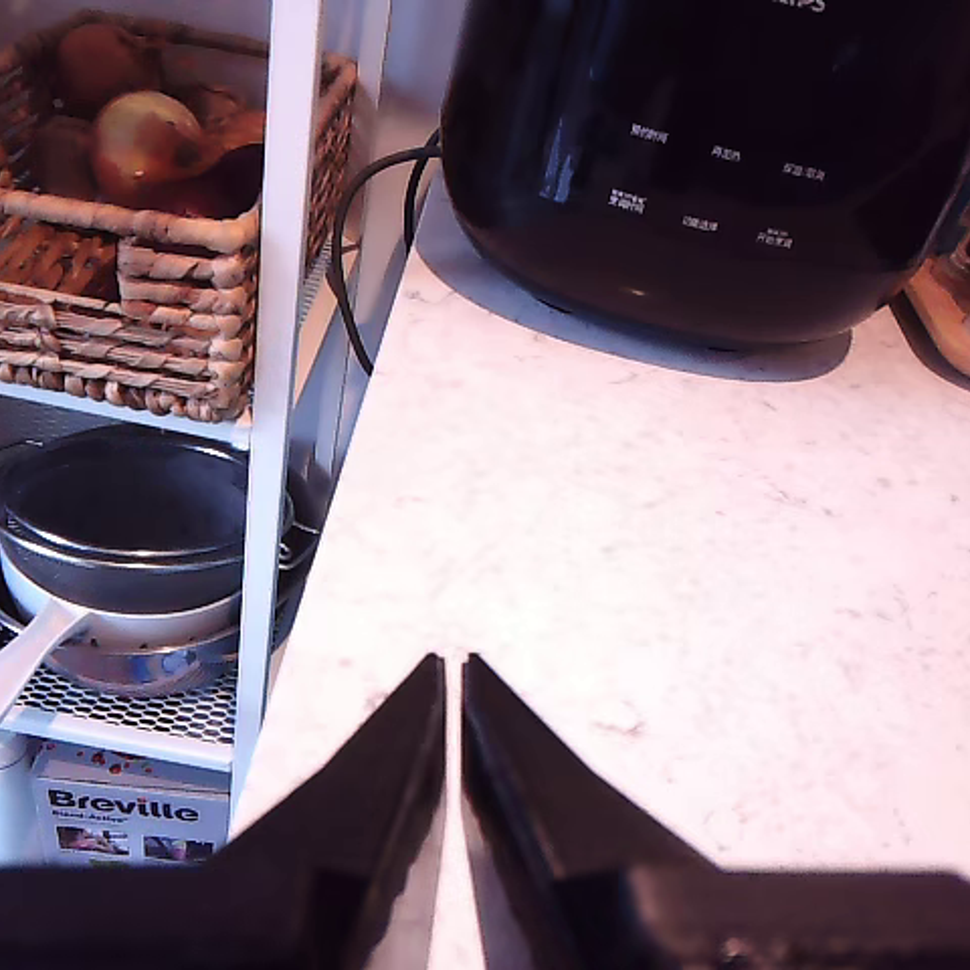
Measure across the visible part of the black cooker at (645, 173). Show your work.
Actual size ≈ 21.4 cm
Endpoints: (445, 173), (958, 173)
Size in pixels = 958 - 445 = 513 px
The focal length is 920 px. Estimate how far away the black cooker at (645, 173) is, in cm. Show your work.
Distance = focal length * actual size / size in pixels = 920 * 21.4 / 513 = 38.4 cm
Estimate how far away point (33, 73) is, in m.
0.54
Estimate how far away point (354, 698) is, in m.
0.26
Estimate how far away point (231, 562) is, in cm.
63.2
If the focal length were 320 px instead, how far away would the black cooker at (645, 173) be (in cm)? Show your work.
Distance = focal length * actual size / size in pixels = 320 * 21.4 / 513 = 13.3 cm
